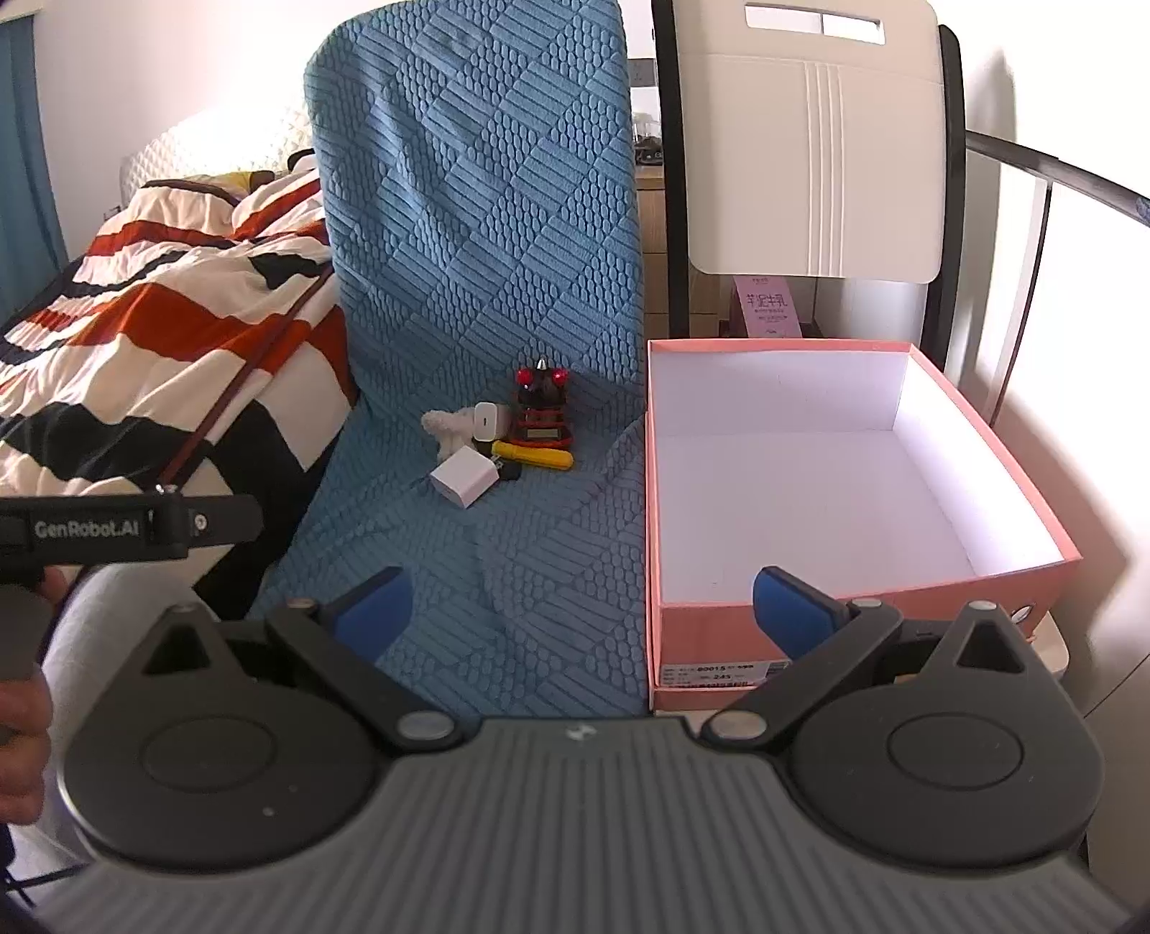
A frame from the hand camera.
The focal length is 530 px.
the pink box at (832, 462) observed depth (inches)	20.3
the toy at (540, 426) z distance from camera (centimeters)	55.4
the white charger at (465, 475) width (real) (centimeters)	5.7
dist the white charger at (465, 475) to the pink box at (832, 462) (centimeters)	37.5
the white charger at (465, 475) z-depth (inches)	20.1
